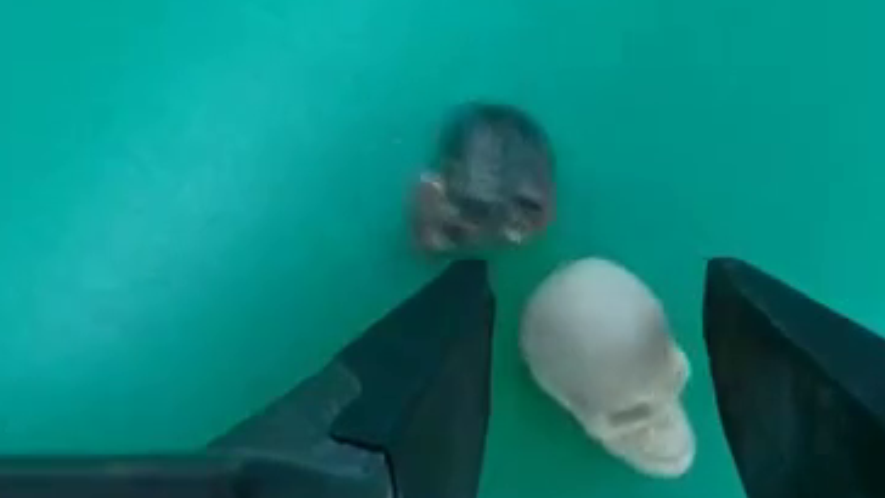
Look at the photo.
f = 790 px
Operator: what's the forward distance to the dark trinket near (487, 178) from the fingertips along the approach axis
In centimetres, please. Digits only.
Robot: 0.8
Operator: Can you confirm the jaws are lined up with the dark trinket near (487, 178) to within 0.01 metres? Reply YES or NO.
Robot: NO
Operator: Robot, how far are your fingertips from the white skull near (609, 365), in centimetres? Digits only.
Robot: 1.0
